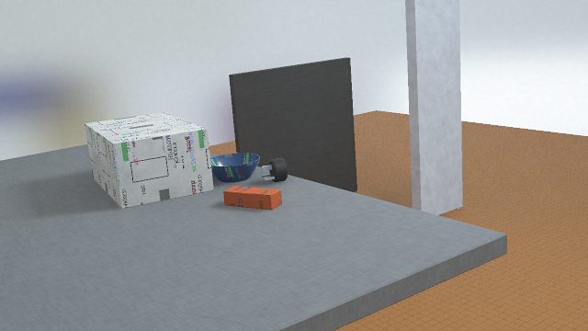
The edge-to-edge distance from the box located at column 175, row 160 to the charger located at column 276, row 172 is 9 cm.
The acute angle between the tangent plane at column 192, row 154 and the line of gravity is 0°.
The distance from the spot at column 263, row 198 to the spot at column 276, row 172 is 15 cm.
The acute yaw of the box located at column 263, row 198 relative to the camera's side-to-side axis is 29°.
